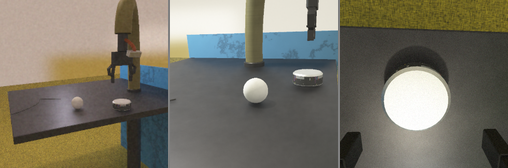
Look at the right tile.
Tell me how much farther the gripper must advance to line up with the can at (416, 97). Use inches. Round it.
About 4 in.
